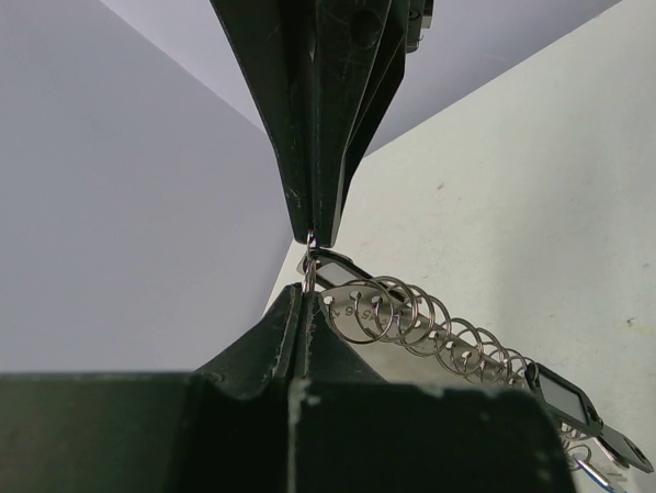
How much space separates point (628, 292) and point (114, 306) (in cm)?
64.5

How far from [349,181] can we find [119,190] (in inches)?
25.59

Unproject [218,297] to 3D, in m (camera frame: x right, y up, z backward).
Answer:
(-0.196, -0.091, -0.770)

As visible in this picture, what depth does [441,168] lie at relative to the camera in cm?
61.4

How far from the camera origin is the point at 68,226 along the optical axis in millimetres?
637

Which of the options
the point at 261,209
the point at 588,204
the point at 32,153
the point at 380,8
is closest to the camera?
the point at 380,8

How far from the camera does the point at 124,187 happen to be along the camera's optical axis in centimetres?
70.8

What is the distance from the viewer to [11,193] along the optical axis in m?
0.60

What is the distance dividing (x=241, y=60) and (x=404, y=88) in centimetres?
68.4

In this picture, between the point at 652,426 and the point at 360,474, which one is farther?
the point at 652,426

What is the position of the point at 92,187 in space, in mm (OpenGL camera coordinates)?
(-375, 94, -675)

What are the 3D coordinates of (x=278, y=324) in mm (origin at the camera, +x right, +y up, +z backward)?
(-12, -19, -107)

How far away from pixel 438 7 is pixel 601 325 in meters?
0.51

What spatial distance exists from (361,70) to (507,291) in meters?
0.34

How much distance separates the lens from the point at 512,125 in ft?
1.78

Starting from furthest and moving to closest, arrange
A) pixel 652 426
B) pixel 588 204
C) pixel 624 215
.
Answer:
pixel 588 204 → pixel 624 215 → pixel 652 426

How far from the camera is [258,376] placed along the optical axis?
0.250 feet

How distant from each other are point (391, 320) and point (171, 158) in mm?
718

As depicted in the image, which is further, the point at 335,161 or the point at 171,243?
the point at 171,243

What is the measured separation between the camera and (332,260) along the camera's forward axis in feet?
0.55

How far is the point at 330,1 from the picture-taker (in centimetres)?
10.7

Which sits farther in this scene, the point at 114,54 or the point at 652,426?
the point at 114,54

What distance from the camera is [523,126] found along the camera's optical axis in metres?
0.52
